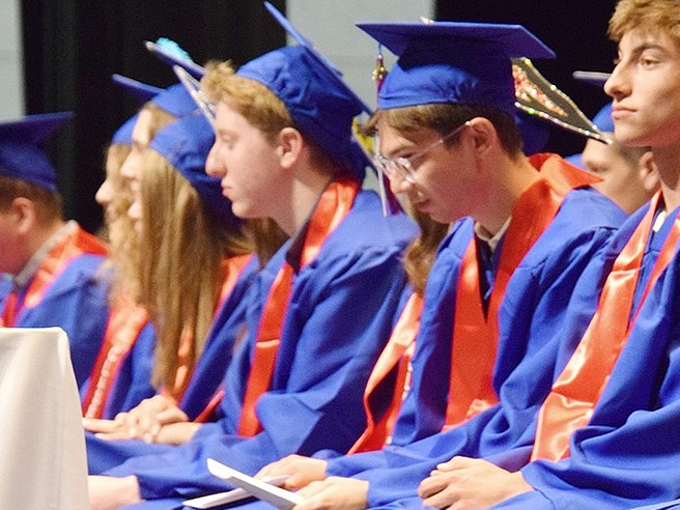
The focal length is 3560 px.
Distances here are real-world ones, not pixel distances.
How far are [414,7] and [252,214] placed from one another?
4.43 metres

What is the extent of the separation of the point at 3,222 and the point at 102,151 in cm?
192

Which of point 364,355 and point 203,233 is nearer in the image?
point 364,355

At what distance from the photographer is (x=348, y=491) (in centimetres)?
630

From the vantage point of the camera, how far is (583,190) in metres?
7.03

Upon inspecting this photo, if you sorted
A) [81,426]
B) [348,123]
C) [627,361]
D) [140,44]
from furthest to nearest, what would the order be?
1. [140,44]
2. [348,123]
3. [627,361]
4. [81,426]

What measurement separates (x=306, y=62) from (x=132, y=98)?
14.2 feet

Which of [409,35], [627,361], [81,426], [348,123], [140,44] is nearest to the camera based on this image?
[81,426]

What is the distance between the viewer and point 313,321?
774cm

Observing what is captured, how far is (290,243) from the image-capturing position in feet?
26.7

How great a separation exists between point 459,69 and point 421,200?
0.27 m

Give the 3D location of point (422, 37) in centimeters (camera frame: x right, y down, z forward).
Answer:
(16, -43, 703)

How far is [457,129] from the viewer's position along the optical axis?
6.97 metres

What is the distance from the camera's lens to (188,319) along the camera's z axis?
911 centimetres

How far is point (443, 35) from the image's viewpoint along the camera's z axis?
22.9 feet

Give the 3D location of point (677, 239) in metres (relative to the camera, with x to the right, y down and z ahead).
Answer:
(0.56, -0.02, 5.94)

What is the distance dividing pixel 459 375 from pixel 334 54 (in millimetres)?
6072

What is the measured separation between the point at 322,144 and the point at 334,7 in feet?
15.3

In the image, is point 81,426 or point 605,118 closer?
point 81,426

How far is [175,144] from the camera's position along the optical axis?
9139 mm

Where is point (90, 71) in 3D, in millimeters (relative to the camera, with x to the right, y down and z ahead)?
(-889, -656, 12699)

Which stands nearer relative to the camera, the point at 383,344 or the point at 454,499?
the point at 454,499

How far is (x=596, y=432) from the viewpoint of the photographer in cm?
585
